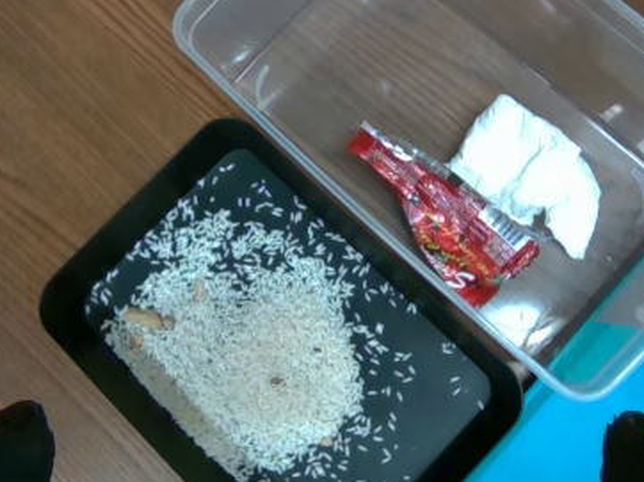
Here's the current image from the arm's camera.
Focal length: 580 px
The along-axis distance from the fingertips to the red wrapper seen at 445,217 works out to 0.264 m.
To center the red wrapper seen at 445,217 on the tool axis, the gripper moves 0.073 m to the right and 0.082 m down.
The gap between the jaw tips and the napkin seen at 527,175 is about 0.309 m.
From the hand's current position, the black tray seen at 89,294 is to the left.
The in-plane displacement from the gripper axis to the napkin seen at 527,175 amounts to 0.125 m to the right and 0.057 m down.
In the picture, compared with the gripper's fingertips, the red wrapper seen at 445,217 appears higher.
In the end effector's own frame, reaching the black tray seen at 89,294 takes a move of 0.172 m to the left, 0.149 m down and 0.278 m forward.
